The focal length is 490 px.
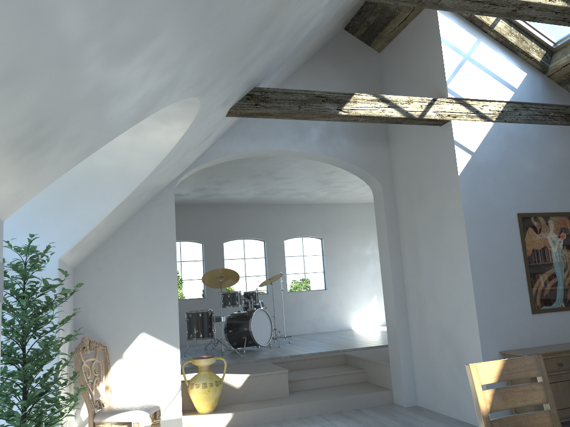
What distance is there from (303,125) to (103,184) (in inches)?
111

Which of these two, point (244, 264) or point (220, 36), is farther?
point (244, 264)

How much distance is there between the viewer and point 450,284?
5.22 m

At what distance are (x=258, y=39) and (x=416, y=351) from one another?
426 cm

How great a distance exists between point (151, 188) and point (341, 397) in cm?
334

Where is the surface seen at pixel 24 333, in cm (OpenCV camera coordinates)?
(-166, 77, 314)

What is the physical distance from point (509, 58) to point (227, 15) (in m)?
4.40

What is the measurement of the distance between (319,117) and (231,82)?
149cm

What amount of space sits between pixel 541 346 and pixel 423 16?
3780mm

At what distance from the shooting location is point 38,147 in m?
1.78

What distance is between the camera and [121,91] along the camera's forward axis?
1.97 meters

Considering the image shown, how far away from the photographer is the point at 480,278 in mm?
4927

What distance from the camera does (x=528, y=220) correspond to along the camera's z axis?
206 inches

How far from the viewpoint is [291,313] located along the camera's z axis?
10.9 m

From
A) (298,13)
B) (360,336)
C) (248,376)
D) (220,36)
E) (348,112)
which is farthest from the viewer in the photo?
(360,336)

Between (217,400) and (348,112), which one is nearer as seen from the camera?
(348,112)

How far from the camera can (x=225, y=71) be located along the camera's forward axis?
3126 mm

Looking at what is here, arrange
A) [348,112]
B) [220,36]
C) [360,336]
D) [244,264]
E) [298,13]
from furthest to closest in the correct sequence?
[244,264] → [360,336] → [348,112] → [298,13] → [220,36]

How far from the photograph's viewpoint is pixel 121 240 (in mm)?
5181

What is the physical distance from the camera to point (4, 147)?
5.13 feet

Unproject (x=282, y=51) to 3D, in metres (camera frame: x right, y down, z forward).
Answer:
(-0.02, -1.38, 4.20)

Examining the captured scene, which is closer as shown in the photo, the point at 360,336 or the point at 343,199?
the point at 360,336

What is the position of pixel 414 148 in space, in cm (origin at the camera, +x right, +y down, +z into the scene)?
(153, -76, 582)
